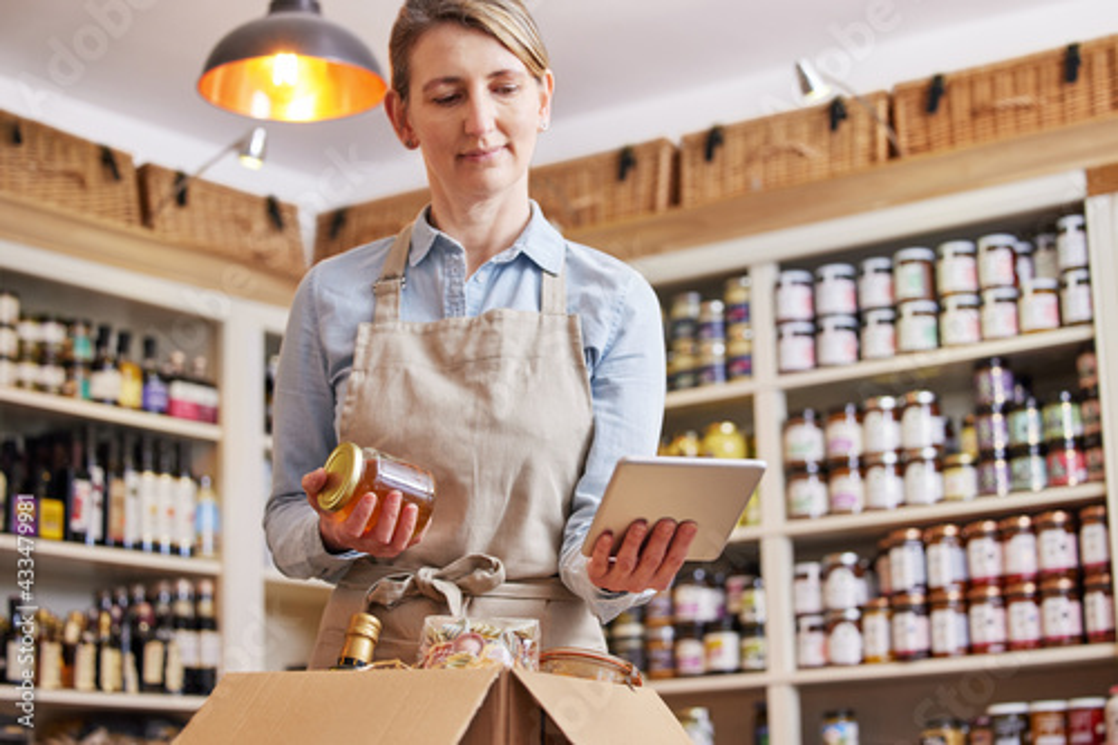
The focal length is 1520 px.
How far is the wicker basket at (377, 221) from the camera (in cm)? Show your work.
Opposite edges: (314, 239), (429, 198)
Physical size ≈ 36.8 cm
Apparent size = √((429 - 314)² + (239 - 198)²) = 122 px
Distance = focal length × physical size / apparent size = 1520 × 36.8 / 122 = 458.5 cm
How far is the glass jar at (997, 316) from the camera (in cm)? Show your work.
Opposite edges: (999, 287), (999, 338)
Physical size ≈ 12.2 cm
Apparent size = 338 - 287 = 51 px
Distance = focal length × physical size / apparent size = 1520 × 12.2 / 51 = 363.6 cm
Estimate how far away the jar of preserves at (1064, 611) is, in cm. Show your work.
Opposite edges: (1058, 576), (1062, 645)
Physical size ≈ 15.3 cm
Apparent size = √((1062 - 1058)² + (645 - 576)²) = 69 px
Distance = focal length × physical size / apparent size = 1520 × 15.3 / 69 = 337.0 cm
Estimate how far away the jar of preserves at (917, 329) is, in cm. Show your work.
Opposite edges: (916, 299), (916, 352)
Physical size ≈ 12.7 cm
Apparent size = 352 - 299 = 53 px
Distance = focal length × physical size / apparent size = 1520 × 12.7 / 53 = 364.2 cm
